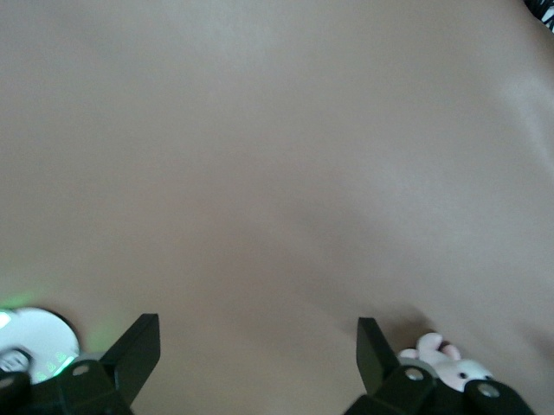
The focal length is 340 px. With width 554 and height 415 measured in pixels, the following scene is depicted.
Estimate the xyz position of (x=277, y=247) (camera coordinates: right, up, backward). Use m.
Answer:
(-0.004, -0.065, -0.594)

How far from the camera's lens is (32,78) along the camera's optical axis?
0.514m

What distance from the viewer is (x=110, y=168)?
55.5 centimetres

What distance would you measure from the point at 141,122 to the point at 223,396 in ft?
1.858

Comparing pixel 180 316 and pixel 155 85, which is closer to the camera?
pixel 155 85

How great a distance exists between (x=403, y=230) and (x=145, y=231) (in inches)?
17.73

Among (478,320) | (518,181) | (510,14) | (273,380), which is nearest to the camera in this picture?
(510,14)

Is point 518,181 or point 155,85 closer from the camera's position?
point 155,85

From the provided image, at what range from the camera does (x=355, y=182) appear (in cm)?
55.5

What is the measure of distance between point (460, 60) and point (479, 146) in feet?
0.447

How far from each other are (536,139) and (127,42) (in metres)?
0.651

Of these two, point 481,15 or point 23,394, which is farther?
point 481,15

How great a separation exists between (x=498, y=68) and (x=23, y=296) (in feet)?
2.978

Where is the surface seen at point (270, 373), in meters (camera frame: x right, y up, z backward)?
(-0.018, -0.329, -0.678)

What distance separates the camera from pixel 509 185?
1.811 feet

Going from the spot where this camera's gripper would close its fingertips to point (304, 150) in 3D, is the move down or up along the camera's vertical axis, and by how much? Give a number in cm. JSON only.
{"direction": "up", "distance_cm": 16.1}

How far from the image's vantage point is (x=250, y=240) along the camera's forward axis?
23.25 inches

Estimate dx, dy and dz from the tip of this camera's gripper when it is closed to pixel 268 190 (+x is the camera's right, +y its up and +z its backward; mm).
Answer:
(-8, 96, -398)

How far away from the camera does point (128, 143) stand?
54.2 cm

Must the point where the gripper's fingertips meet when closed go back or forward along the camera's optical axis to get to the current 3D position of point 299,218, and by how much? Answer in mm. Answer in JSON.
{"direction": "forward", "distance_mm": 412}

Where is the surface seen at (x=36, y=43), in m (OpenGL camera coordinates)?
(-0.364, 0.252, -0.500)

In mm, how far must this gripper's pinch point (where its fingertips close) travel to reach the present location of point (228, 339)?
533

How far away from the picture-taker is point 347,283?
0.612 meters

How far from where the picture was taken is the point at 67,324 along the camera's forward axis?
65.2cm

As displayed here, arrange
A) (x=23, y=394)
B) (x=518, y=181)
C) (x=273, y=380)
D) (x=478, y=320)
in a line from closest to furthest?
(x=23, y=394)
(x=518, y=181)
(x=478, y=320)
(x=273, y=380)

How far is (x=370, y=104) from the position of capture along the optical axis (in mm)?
517

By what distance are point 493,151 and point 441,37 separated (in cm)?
19.8
